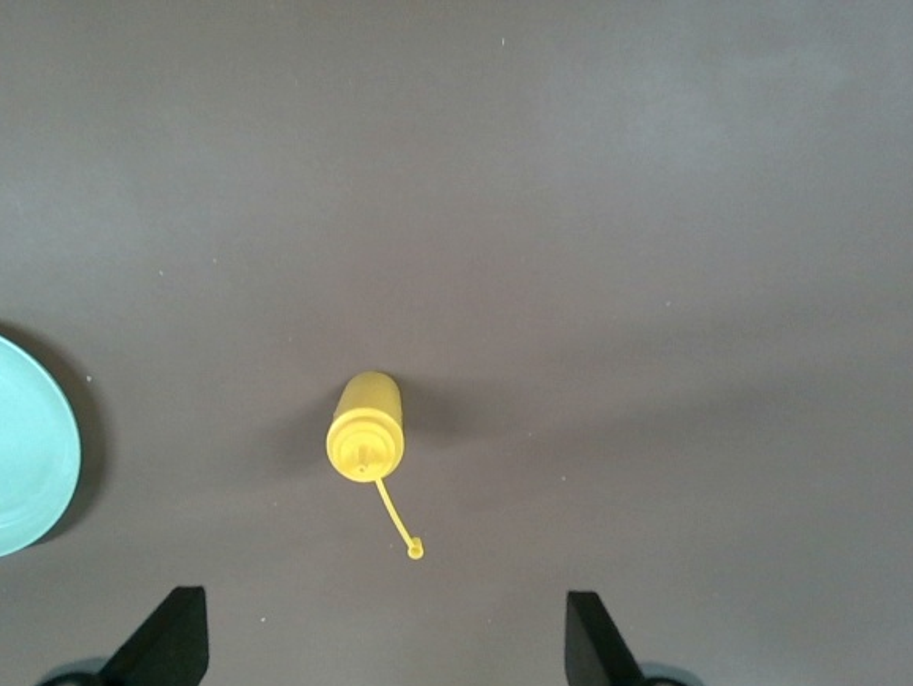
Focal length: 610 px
### My hand camera: how far up or down to the yellow squeeze bottle from my aim? Tell me briefly.
Target offset 0.007 meters up.

### Distance from the jaw tips to the yellow squeeze bottle along the approach axis? Tell me briefly.
Close to 0.203 meters.

### Which way should I jog the tool to line it up with the yellow squeeze bottle, left or right? Tell me briefly.
For the yellow squeeze bottle, it's left.

